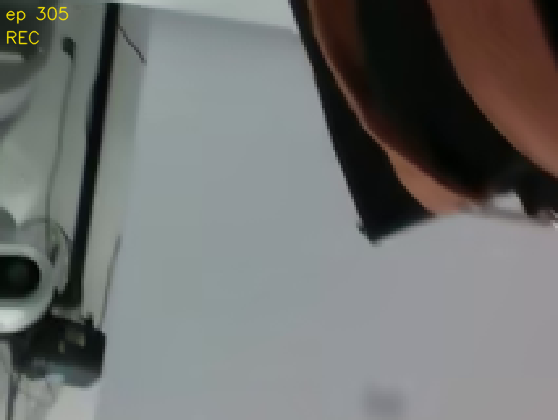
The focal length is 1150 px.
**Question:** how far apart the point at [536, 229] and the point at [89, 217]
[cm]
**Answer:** 201.5

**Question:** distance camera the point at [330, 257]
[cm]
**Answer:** 84.6

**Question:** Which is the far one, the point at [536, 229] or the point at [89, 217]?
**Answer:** point at [89, 217]

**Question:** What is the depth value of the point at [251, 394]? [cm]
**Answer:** 82.8

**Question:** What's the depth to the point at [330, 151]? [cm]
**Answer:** 85.2

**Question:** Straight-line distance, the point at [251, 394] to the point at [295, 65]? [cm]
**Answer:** 24.3

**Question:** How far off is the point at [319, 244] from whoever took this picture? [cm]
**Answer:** 84.6

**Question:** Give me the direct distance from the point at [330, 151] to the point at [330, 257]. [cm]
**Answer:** 7.8

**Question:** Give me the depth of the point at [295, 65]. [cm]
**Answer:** 86.0

